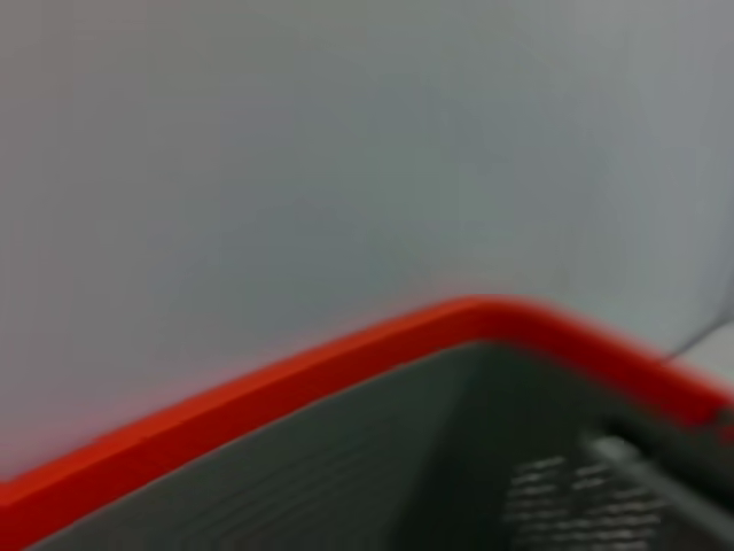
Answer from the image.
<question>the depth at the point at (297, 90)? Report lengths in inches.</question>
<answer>9 inches</answer>
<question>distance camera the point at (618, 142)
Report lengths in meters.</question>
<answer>0.40 meters</answer>
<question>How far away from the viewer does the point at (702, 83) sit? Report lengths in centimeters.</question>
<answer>45 centimeters</answer>
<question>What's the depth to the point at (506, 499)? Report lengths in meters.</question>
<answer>0.40 meters</answer>
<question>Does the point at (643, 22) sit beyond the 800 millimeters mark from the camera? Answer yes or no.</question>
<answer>no</answer>
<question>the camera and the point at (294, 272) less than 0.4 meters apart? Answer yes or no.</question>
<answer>yes</answer>
